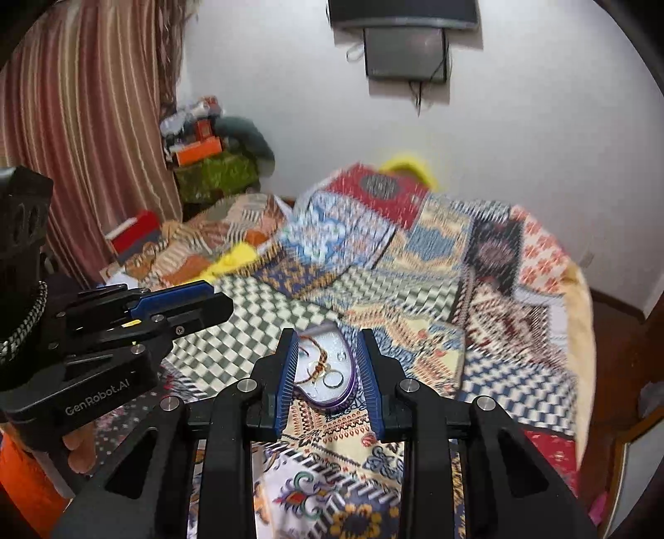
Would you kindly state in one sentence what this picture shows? The picture shows a black gripper with blue-padded jaws around a small container of ring-shaped items, with a bed in a room behind it.
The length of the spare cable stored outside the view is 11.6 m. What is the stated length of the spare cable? The stated length of the spare cable is 11.6 m.
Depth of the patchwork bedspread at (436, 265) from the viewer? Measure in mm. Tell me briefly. It's 488 mm away.
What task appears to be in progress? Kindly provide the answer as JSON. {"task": "handling a small open container of jewellery with a gripper", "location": "at a bed in a room"}
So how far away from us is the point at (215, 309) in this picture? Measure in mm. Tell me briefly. It's 137 mm away.
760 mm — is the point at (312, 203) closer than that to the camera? yep
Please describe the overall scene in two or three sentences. A gripper with black arms and blue pads on its jaws is positioned in front of a bed covered with a colourful patchwork spread. A small open container holding rings or similar jewellery appears between the jaws. Behind the bed are a pale wall with a dark screen mounted on it, a striped curtain and a pile of assorted belongings.
